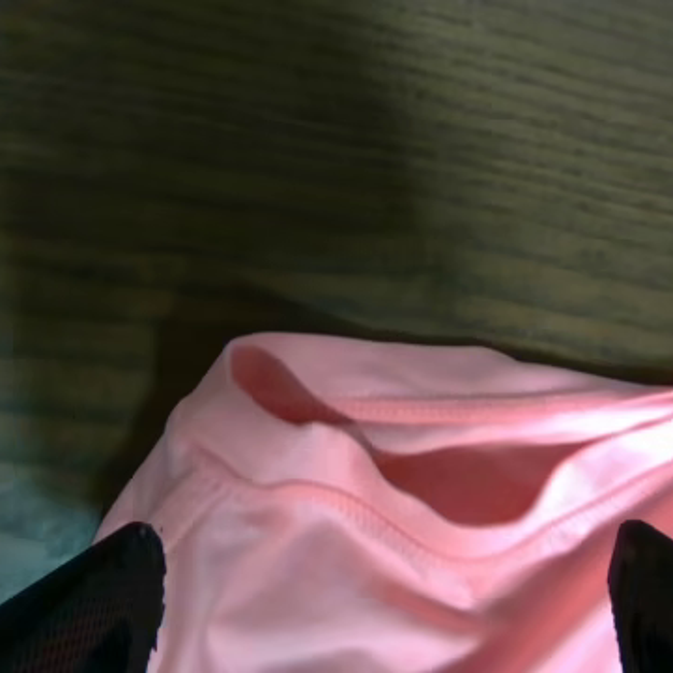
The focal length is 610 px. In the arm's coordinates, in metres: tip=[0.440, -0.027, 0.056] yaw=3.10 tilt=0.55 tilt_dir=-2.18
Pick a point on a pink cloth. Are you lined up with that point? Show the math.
Pink cloth: at (386, 488)
Spot straight below the gripper: (307, 480)
Error right in the picture ~ 0.019 m
Error up in the picture ~ -0.004 m
Picture right, in the arm's axes = (cos(yaw), sin(yaw)) = (cos(3.10), sin(3.10)) = (-0.999, 0.042)
Picture up, in the arm's axes = (-sin(yaw), cos(yaw)) = (-0.042, -0.999)
Move = error right * picture right + error up * picture up = 0.019 * (-0.999, 0.042) + (-0.004) * (-0.042, -0.999) = (-0.019, 0.005) m
Goal = tip + move = (0.440, -0.027) + (-0.019, 0.005) = (0.421, -0.022) m
Distance to move = sqrt((-0.019)**2 + 0.005**2) = 0.01965 m
Lined up (within 0.02 m)? 0.01965 < 0.02, so yes
